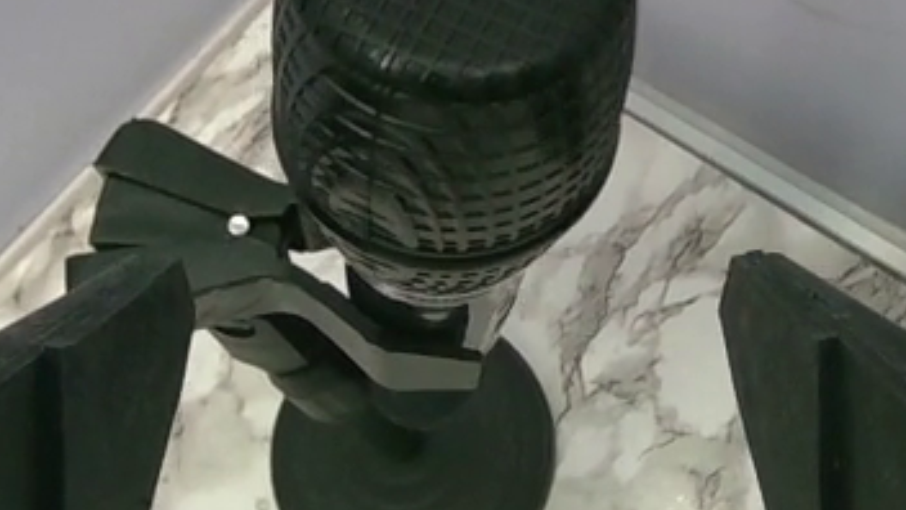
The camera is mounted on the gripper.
Euclidean distance to the black microphone at (451, 42) from fingertips = 61 millimetres
end effector tip to the black stand at (413, 493) distance = 251 millimetres
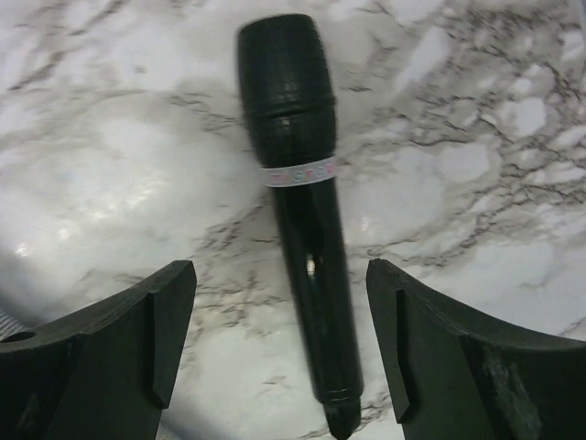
Euclidean distance to the black microphone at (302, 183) from fingertips = 44 millimetres
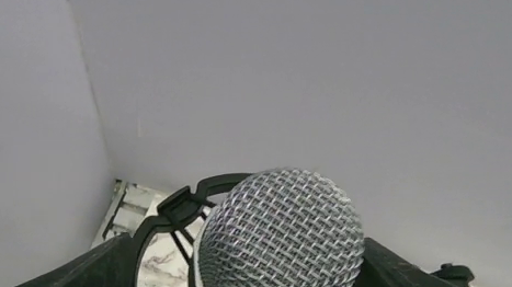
Euclidean distance to the round black cradle at (171, 206) from fingertips = 45 millimetres
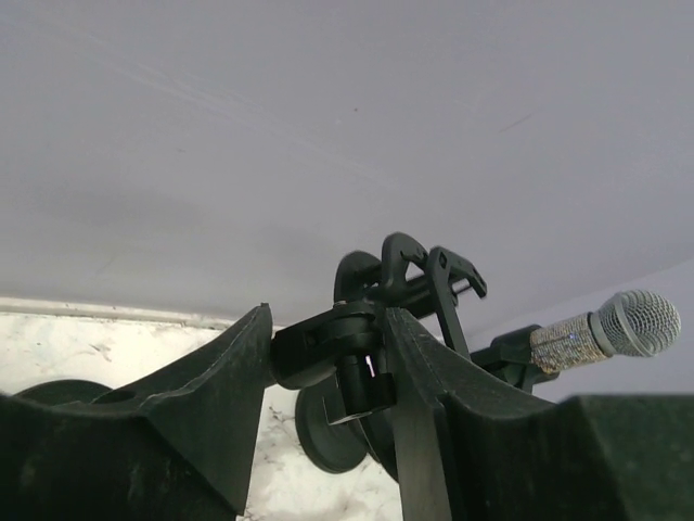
Euclidean distance to the silver-bodied microphone at (607, 327) from fingertips = 262 millimetres
